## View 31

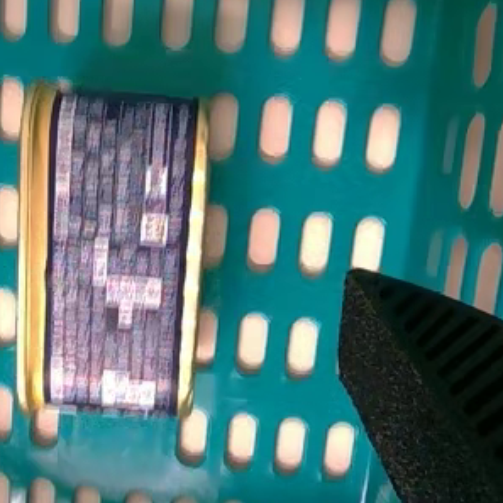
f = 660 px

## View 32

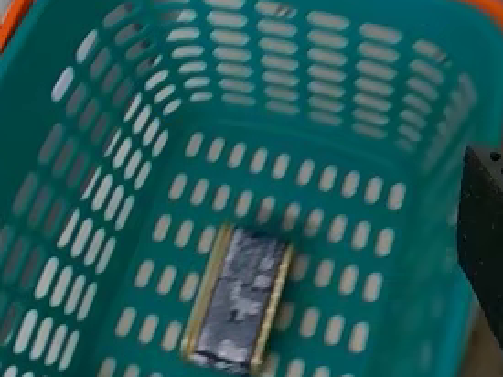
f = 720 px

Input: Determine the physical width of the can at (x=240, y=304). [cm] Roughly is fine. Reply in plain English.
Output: I'd put it at 5 cm.
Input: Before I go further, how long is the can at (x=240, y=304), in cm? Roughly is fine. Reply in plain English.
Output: 9 cm end to end.
